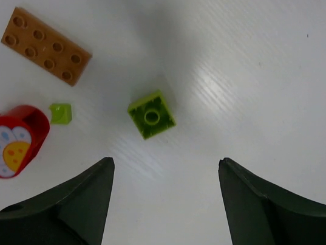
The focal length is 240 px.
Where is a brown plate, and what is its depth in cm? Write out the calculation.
Pixel: (45, 45)
Endpoints: (34, 63), (55, 30)
Span in pixels = √((55 − 34)² + (63 − 30)²) = 39 px
Physical span ≈ 3.2 cm
Depth = focal length × physical span / span in pixels = 240 × 3.2 / 39 = 19.7 cm
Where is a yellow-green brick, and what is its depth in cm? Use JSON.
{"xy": [151, 114], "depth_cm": 21.2}
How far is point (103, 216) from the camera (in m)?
0.127
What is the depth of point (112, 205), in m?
0.264
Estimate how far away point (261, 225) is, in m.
0.084
